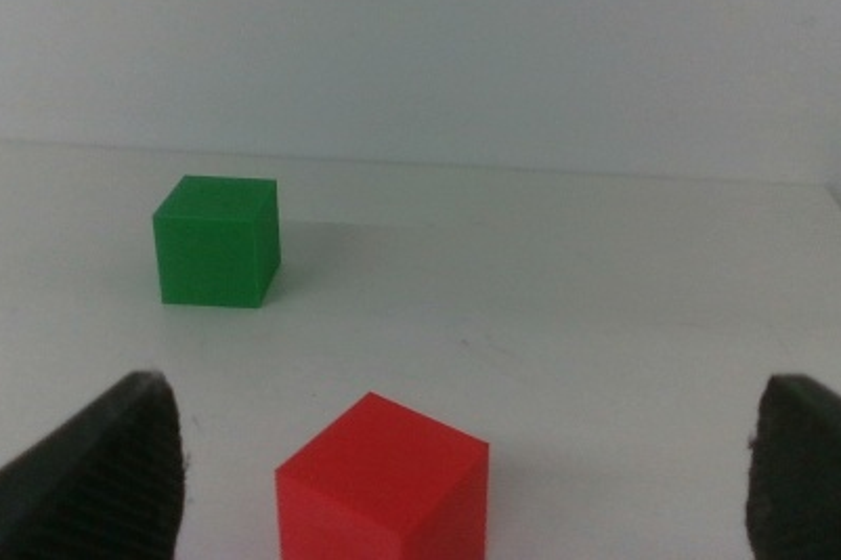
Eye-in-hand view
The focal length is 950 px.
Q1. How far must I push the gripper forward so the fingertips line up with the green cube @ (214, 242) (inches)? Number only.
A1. 12.8

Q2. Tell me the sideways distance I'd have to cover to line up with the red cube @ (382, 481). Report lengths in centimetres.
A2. left 1.7

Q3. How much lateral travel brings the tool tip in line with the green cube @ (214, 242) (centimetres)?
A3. left 10.7

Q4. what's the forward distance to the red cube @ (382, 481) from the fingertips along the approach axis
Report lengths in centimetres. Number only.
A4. 13.5

